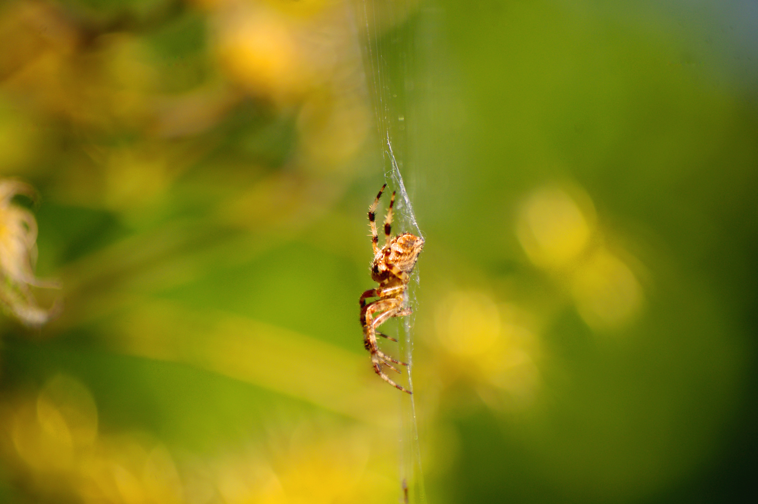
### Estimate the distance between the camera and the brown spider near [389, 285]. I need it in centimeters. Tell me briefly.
About 7 centimeters.

